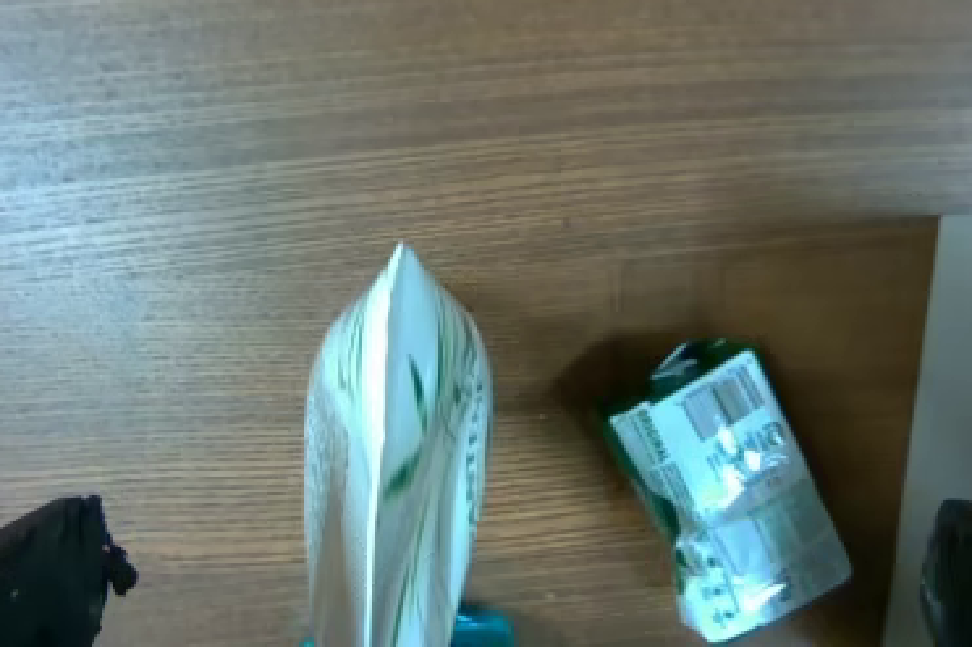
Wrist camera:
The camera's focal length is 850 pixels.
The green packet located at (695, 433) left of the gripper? no
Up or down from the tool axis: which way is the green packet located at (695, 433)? down
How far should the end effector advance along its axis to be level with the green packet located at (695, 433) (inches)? around 5.7 in
